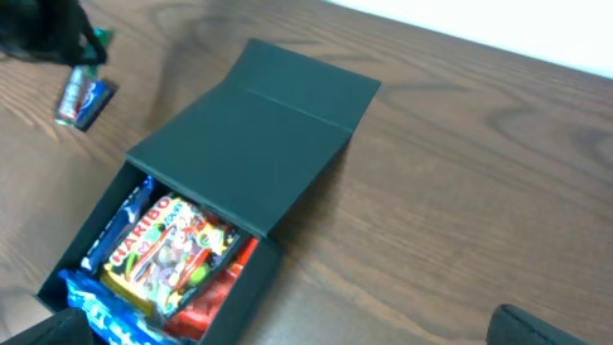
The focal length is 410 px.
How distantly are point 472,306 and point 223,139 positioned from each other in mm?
322

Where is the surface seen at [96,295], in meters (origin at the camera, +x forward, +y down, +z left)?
(0.411, 0.128, 0.221)

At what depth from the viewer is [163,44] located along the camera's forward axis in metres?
0.621

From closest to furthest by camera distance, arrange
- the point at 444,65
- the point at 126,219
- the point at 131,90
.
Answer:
the point at 126,219 → the point at 444,65 → the point at 131,90

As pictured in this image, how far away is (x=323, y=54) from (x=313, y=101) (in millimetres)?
74

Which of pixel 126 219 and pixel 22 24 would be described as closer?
pixel 22 24

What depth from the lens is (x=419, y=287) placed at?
42.6 cm

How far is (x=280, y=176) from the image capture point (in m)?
0.445

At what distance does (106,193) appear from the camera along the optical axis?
17.90 inches

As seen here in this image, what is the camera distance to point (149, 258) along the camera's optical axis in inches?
16.98

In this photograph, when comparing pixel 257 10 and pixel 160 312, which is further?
pixel 257 10

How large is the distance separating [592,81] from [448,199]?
21.0cm

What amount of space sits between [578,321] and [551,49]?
29.6 centimetres

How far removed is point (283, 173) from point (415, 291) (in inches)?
7.30

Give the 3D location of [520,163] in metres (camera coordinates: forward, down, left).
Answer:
(0.455, -0.009, -0.231)

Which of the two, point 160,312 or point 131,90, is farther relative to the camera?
point 131,90

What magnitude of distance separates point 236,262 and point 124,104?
1.065 feet

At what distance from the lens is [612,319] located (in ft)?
1.264

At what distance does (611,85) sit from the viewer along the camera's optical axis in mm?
469

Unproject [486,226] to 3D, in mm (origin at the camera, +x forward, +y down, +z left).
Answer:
(437, 57, -188)

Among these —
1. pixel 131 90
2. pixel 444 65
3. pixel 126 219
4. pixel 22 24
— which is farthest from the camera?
pixel 131 90

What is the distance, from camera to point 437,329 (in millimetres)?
408

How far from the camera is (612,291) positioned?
394 millimetres
